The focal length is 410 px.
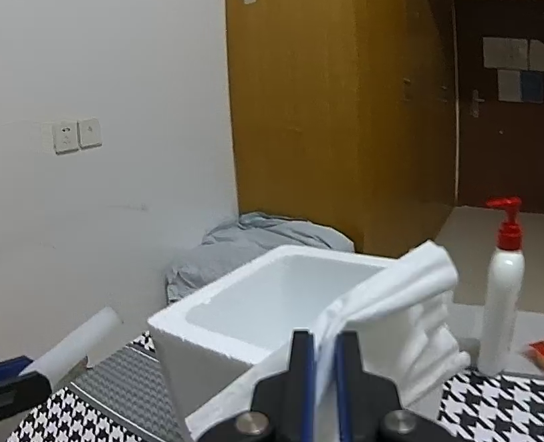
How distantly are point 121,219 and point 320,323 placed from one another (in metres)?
1.232

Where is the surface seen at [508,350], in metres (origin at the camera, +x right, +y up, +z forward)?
(0.243, -0.135, 0.359)

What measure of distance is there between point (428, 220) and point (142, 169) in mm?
1839

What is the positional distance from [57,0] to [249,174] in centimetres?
101.8

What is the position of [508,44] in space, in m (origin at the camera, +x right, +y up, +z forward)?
(1.961, 1.551, 2.842)

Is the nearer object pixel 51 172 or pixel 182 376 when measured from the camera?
pixel 182 376

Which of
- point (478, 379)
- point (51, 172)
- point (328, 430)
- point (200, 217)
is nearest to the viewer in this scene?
point (328, 430)

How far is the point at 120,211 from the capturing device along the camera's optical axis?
1238mm

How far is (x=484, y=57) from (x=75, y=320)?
11.492ft

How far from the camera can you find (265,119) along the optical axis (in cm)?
156.0

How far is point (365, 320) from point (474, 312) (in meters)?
0.462

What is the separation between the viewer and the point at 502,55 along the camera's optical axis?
114.16 inches

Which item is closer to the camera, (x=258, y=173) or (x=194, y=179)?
(x=194, y=179)

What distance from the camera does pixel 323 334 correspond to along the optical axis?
113 mm

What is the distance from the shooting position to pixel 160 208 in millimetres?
1378

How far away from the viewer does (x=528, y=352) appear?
0.384 meters

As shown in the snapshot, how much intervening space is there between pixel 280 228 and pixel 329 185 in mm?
247

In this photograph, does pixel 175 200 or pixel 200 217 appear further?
pixel 200 217

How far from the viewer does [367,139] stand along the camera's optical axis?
4.743ft

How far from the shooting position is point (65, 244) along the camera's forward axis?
3.521ft

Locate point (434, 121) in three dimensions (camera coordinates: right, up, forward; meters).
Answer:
(1.032, 0.658, 2.450)

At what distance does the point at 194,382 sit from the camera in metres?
0.242

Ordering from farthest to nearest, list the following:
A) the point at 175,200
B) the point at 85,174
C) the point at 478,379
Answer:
the point at 175,200, the point at 85,174, the point at 478,379
